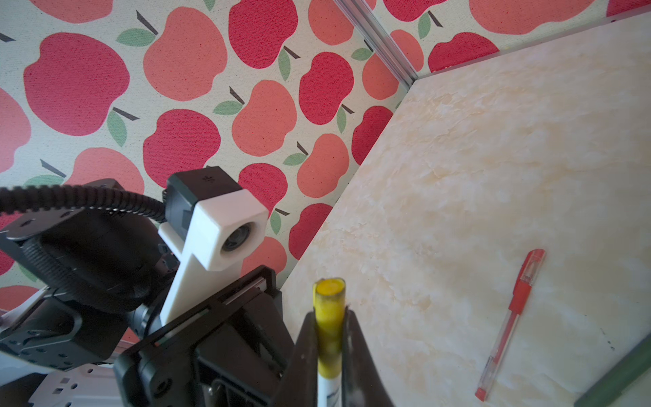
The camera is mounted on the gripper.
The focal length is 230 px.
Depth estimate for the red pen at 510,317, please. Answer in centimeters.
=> about 23.2 centimeters
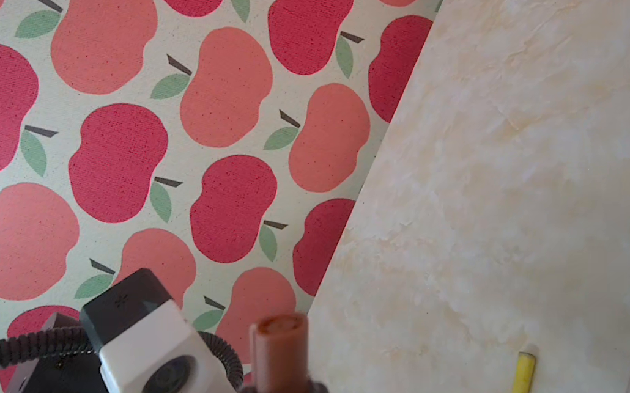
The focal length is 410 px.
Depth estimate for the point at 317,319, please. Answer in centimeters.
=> about 68.2 centimeters
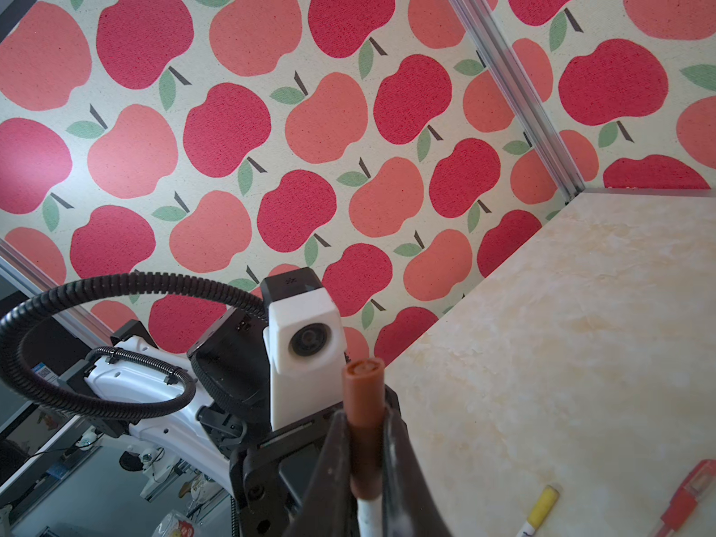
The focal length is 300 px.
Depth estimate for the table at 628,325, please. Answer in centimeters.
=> about 39.1 centimeters
